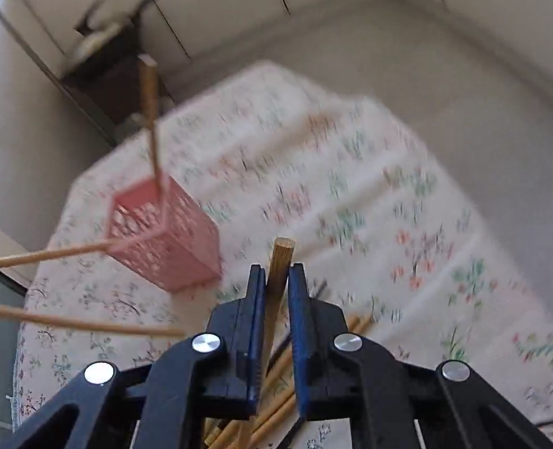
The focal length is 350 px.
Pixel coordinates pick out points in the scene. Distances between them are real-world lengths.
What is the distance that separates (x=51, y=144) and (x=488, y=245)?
1.073 m

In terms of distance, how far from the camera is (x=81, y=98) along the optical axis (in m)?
0.918

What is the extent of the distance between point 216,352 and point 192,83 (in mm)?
1300

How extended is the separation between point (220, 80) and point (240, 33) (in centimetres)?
20.5

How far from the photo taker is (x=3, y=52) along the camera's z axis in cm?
68.4

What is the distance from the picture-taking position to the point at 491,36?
672 mm

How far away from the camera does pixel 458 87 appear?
2.356 ft

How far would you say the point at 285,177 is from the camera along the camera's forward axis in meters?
0.390

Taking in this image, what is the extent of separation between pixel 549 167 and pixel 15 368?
1006mm

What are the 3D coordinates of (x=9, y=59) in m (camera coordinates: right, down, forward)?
(-0.805, -0.469, 0.712)

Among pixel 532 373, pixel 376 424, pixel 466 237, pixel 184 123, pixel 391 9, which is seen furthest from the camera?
pixel 391 9

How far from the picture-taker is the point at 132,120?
80.8 centimetres

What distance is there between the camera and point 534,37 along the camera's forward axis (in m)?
0.500

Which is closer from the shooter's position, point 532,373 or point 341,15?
point 532,373

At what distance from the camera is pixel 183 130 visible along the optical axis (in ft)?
1.703

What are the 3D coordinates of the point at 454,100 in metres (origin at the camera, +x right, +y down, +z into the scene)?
(0.423, -0.285, 0.703)

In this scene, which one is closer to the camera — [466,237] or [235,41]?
[466,237]

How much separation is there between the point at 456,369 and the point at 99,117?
3.710 ft

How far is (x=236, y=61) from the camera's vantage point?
1.193 meters

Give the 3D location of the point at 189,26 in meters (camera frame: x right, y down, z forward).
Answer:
(-0.315, -0.701, 1.058)

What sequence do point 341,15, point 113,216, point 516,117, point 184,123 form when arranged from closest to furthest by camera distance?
point 113,216 < point 184,123 < point 516,117 < point 341,15

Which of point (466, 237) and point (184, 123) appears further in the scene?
point (184, 123)

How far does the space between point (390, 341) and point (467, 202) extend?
0.489 ft
